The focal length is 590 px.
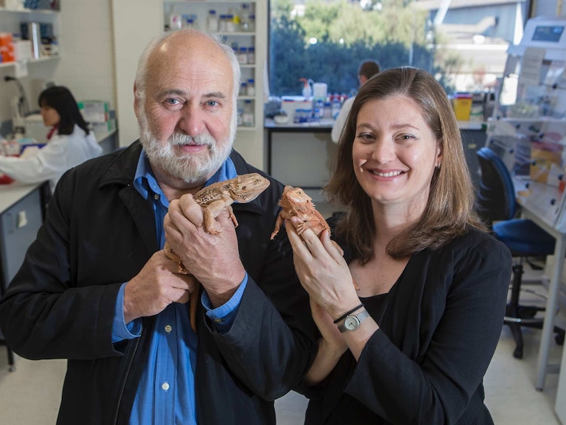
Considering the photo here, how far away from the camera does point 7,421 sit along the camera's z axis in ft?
10.3

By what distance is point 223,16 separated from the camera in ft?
21.1

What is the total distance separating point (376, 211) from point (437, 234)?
7.0 inches

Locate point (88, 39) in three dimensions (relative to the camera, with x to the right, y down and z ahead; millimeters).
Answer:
(-2122, -1881, 6364)

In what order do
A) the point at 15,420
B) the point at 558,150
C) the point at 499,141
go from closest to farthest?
the point at 15,420 → the point at 558,150 → the point at 499,141

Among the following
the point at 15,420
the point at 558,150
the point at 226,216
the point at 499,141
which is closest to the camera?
the point at 226,216

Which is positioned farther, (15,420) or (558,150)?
(558,150)

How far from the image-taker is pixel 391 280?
154cm

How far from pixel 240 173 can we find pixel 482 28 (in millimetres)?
6936

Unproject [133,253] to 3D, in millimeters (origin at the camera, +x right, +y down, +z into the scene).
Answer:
(-383, 106, 1494)

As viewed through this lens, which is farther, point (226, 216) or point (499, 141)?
point (499, 141)

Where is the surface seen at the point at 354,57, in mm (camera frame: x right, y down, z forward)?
(922, -1997, 7565)

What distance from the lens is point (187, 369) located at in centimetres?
143

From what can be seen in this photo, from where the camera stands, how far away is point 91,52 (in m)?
6.40

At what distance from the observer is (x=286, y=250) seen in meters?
1.55

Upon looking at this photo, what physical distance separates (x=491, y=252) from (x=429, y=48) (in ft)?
21.9

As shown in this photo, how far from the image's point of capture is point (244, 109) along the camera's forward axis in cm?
670

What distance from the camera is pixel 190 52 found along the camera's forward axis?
1.50m

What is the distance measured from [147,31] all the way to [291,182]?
2.49 metres

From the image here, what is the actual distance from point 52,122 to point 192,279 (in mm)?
3663

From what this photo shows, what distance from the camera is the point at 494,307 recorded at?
1.41 metres

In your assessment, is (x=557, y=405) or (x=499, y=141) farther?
(x=499, y=141)

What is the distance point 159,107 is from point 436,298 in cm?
84
